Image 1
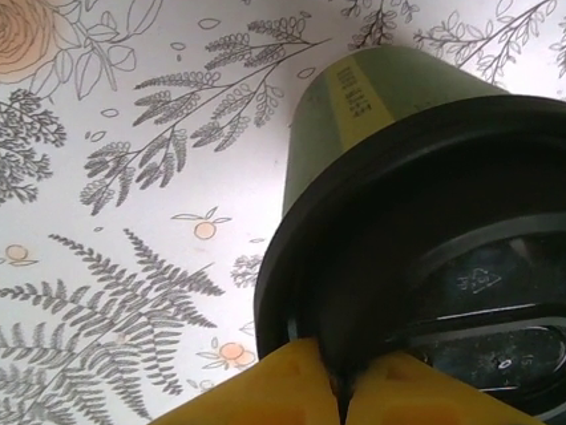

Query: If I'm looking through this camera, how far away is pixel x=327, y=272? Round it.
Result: about 9 cm
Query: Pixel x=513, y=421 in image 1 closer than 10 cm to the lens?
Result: yes
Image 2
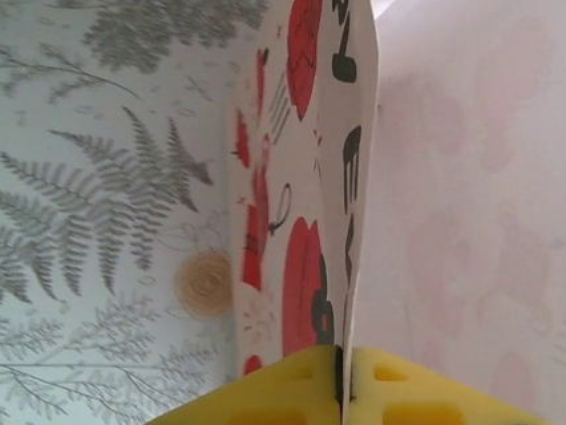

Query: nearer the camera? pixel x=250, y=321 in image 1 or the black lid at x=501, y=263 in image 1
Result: the black lid at x=501, y=263 in image 1
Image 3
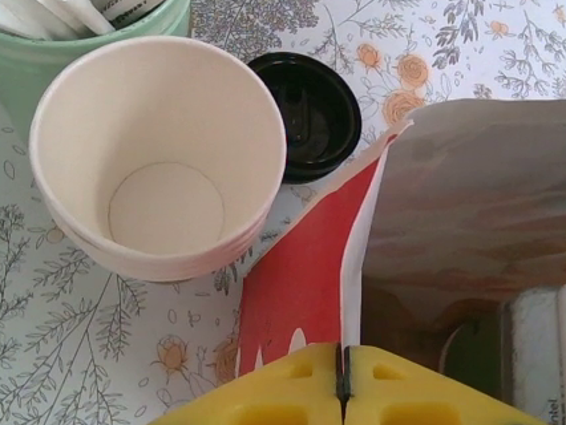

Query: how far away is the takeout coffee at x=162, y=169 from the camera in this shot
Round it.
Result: about 30 cm
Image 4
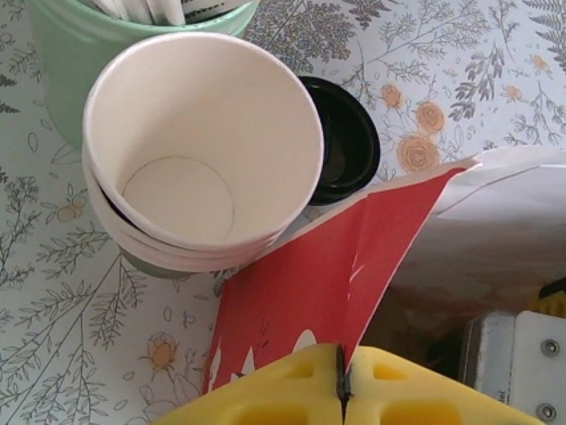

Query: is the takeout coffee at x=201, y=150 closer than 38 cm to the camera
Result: yes
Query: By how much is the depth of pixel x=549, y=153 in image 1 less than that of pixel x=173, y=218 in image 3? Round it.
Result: 21 cm
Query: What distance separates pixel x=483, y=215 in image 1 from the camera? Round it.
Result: about 7 cm
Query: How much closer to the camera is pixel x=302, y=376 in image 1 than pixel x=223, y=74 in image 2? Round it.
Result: 26 cm
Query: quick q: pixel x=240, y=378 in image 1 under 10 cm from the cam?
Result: yes
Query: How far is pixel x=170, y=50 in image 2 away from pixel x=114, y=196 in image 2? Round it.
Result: about 10 cm
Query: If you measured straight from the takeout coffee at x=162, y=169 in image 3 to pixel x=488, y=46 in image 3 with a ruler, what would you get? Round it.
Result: about 31 cm
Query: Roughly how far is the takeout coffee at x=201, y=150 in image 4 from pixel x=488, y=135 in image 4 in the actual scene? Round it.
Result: about 28 cm
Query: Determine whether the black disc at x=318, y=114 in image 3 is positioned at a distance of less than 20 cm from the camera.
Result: no
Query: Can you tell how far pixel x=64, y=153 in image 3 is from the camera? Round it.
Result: about 21 cm
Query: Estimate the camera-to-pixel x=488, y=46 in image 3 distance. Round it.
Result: about 43 cm
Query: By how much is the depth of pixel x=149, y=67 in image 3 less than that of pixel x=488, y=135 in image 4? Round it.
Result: 23 cm
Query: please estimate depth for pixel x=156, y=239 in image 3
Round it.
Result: about 29 cm
